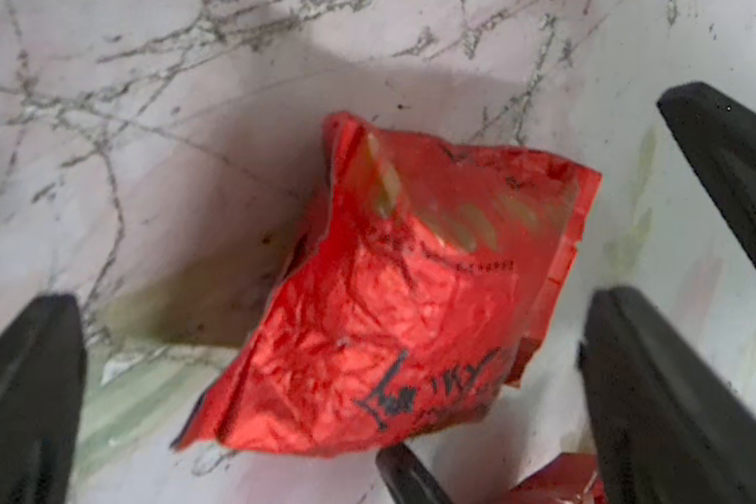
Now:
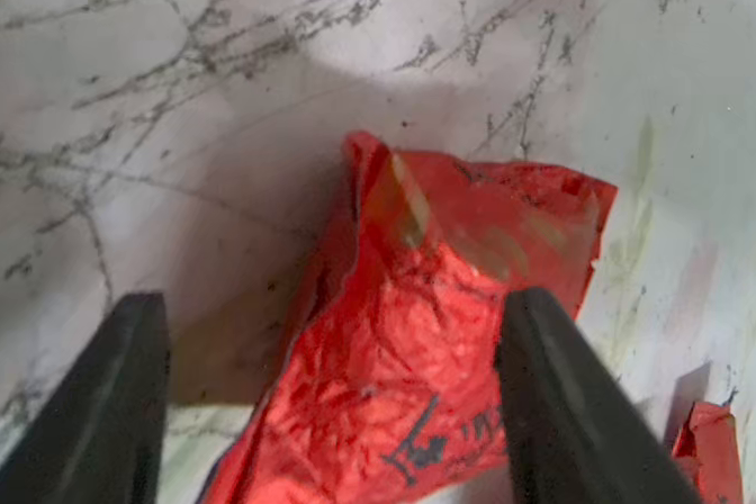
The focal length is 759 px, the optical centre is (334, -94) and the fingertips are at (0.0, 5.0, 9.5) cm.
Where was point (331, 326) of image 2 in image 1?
[310, 282]
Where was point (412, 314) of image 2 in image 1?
[383, 276]
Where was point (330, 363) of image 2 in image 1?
[309, 315]
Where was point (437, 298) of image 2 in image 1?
[405, 264]
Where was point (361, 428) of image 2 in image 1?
[336, 374]
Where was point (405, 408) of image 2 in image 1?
[376, 360]
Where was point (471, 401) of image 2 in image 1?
[439, 358]
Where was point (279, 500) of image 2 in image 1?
[261, 432]
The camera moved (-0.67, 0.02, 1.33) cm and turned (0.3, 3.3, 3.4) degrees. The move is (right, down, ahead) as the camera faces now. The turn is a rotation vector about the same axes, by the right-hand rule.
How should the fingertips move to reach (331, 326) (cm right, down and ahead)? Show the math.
Match in image 1: (310, 282)
Lens distortion: small
Corrected for the turn = (310, 282) rotated by (-0.3, -3.3, -3.4) degrees = (289, 290)
Disparity in x = 289 - 331 = -42 px
Pixels from centre = 289 - 334 = -45 px
Depth = (focal length · move right - pixels from centre · move ahead) / disparity = (759 · (-0.67) - (-45) · 1.33) / (-42) = (-508.53 - (-59.85)) / (-42) = -448.68 / (-42) = 10.7 cm
Right of the camera ≈ 0.0 cm
Down from the camera ≈ 5.6 cm
From the fingertips = (right, down, depth) - fingertips = (0.0, 5.6, 10.7) - (0.0, 5.0, 9.5) = (0.0, 0.6, 1.2) cm
Between the fingers? maybe
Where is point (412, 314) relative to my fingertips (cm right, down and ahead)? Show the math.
Match in image 1: (383, 276)
Lens distortion: small
Corrected for the turn = (383, 276) rotated by (-0.3, -3.3, -3.4) degrees = (361, 278)
Disparity in x = 361 - 412 = -51 px
Pixels from centre = 361 - 334 = 27 px
Depth = (focal length · move right - pixels from centre · move ahead) / disparity = (759 · (-0.67) - 27 · 1.33) / (-51) = (-508.53 - 35.91) / (-51) = -544.44 / (-51) = 10.7 cm
Right of the camera ≈ 1.1 cm
Down from the camera ≈ 5.4 cm
From the fingertips = (right, down, depth) - fingertips = (1.1, 5.4, 10.7) - (0.0, 5.0, 9.5) = (1.1, 0.4, 1.2) cm
Between the fingers? maybe
